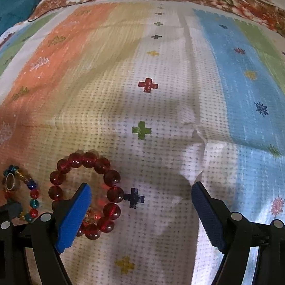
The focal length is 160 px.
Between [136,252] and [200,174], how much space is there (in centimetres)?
8.1

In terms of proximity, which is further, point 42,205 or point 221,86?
point 221,86

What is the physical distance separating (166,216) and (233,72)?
0.636 feet

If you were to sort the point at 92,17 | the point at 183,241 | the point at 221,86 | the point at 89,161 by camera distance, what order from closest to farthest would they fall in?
the point at 183,241 → the point at 89,161 → the point at 221,86 → the point at 92,17

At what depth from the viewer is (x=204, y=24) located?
0.239 m

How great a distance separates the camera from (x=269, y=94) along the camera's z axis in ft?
0.529

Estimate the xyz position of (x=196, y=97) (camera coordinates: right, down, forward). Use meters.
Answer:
(0.055, -0.047, 0.152)

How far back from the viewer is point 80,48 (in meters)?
0.206

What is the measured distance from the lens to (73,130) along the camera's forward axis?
144 millimetres

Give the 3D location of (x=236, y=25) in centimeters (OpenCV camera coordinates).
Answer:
(23.2, -29.1, 25.8)

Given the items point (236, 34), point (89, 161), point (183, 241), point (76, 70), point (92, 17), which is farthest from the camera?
point (92, 17)

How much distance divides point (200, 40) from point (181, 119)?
0.167 m

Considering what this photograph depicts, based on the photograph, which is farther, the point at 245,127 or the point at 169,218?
the point at 245,127

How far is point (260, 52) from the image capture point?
0.209 metres

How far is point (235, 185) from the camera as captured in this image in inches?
4.46

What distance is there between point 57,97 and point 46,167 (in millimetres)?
84

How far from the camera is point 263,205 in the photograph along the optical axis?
105mm

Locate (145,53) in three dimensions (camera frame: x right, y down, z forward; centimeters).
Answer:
(0.3, -11.8, 18.5)

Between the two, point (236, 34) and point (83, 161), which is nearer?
point (83, 161)

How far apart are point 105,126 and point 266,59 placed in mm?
316

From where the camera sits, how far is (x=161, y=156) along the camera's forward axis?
5.03 inches

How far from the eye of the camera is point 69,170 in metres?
0.128

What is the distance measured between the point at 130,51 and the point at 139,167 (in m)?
0.156
